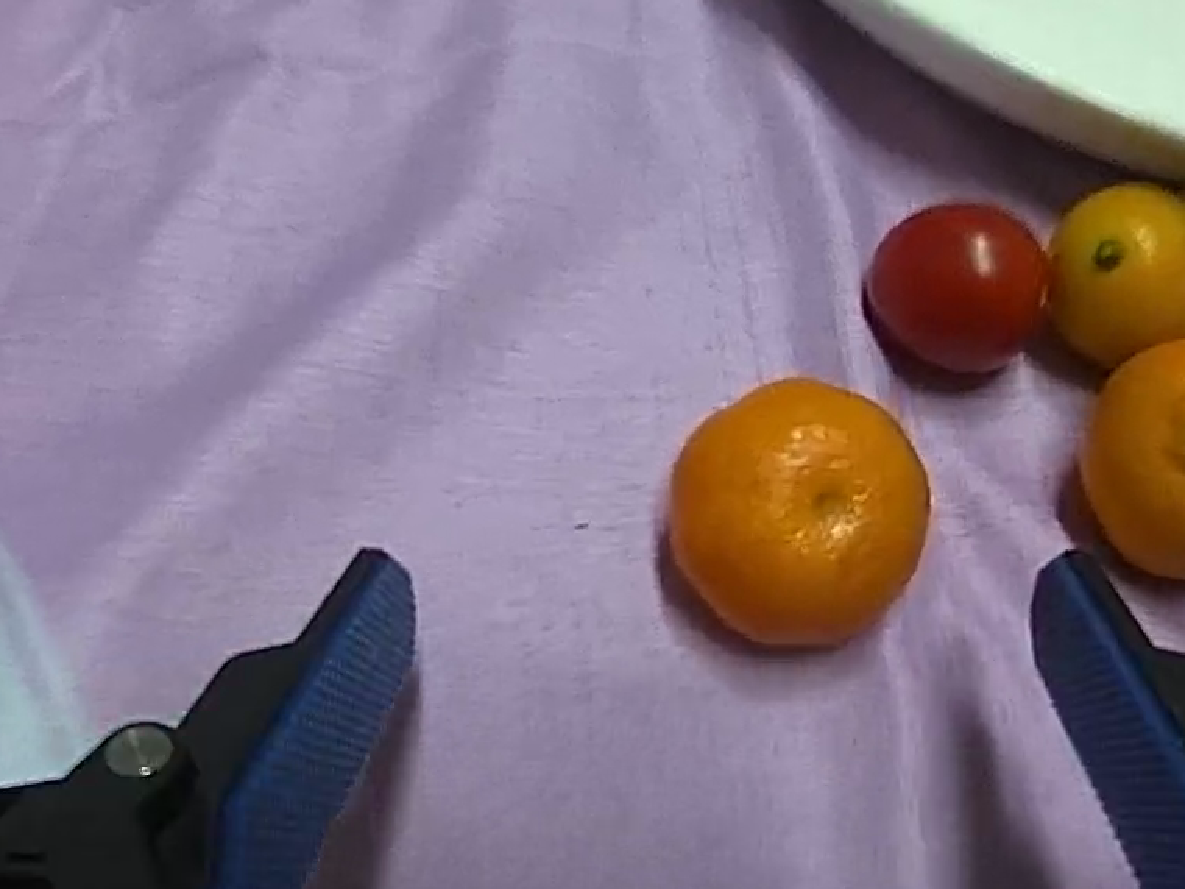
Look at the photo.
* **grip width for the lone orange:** 3.7 centimeters
